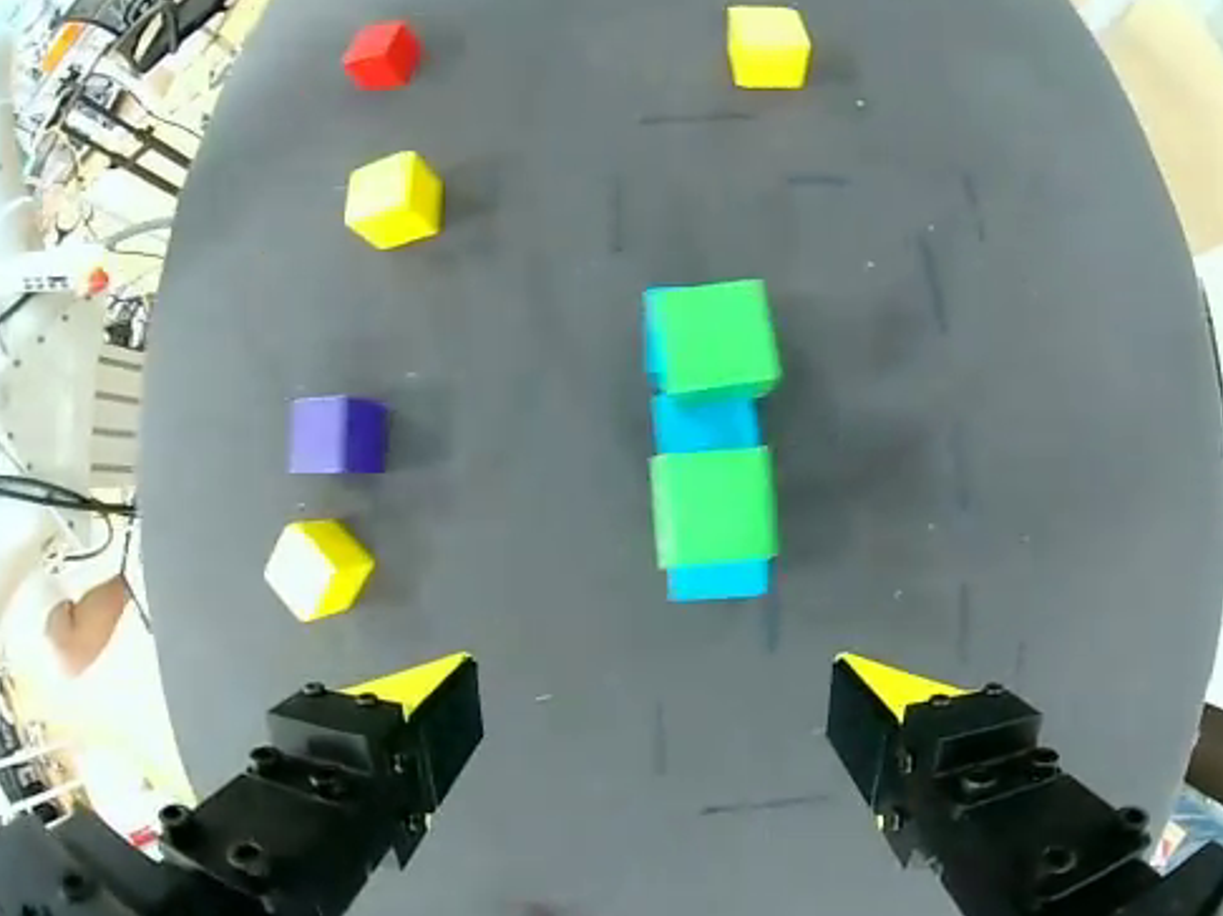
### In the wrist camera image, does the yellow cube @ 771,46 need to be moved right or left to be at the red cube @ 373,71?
left

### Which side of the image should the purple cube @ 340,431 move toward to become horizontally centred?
right

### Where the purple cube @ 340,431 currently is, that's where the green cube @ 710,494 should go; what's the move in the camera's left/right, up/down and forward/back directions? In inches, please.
left: 5.3, up: 0.9, forward: 1.4

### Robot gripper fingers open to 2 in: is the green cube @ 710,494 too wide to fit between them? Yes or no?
no

